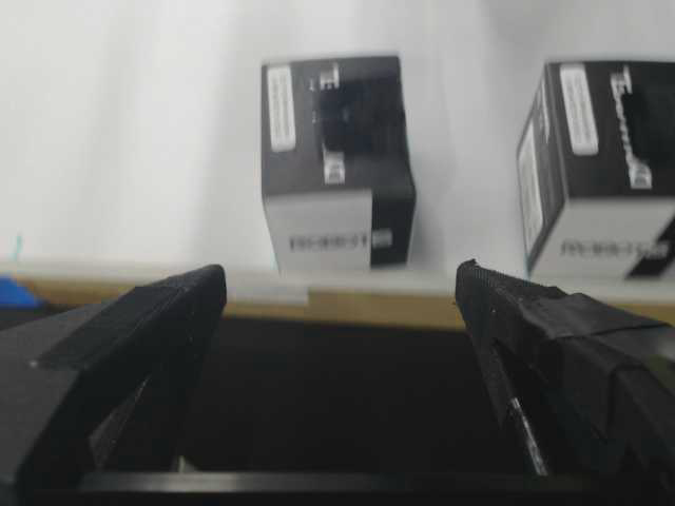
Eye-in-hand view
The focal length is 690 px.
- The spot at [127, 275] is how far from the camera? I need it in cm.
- About 27.0cm.
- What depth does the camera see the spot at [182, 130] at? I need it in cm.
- That's 29.1cm.
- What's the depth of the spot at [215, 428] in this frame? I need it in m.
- It's 0.340m away.
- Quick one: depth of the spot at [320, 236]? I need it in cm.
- Depth: 22.9cm.
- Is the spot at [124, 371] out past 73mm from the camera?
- Yes
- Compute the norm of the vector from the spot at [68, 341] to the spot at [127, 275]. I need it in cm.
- It's about 18.1cm.
